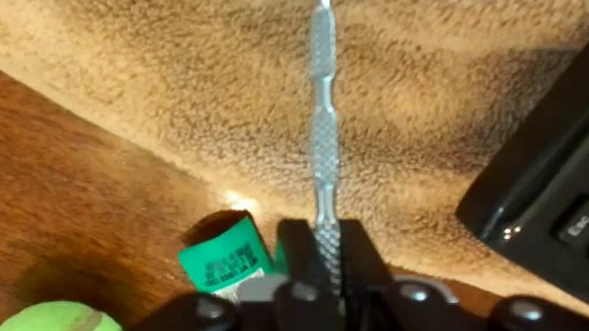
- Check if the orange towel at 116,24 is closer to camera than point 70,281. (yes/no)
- yes
